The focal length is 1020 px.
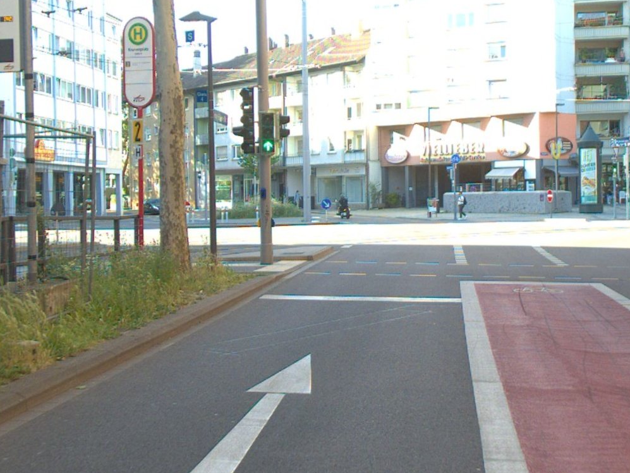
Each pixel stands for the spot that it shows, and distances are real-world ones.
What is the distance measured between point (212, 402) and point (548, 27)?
71950mm

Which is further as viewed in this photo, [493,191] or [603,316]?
[493,191]

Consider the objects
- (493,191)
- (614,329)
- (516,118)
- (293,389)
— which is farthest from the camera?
(516,118)

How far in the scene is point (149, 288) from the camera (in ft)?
40.4

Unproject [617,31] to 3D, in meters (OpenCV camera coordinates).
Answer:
(23.39, -15.06, 77.55)

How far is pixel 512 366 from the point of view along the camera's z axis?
9.18m

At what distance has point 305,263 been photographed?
21.7 metres

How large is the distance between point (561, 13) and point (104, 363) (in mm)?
73552

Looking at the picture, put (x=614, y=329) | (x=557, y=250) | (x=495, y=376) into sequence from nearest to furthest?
(x=495, y=376), (x=614, y=329), (x=557, y=250)

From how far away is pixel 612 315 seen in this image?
42.7 feet

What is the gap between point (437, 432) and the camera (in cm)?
668

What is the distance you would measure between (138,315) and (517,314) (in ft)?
15.9

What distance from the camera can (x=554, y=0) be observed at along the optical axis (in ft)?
248

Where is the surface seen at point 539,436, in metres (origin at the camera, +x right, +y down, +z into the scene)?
(1.44, 1.22, 6.56)

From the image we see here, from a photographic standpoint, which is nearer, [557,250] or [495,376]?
[495,376]

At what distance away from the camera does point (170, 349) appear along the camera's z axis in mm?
10191

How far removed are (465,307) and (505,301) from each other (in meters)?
1.02

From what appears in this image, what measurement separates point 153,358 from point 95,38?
238 feet

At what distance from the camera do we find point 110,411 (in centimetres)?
725

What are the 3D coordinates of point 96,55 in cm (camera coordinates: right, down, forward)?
(-1687, -1326, 7908)

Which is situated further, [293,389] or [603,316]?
[603,316]

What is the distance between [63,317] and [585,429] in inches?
205

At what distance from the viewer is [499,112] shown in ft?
253
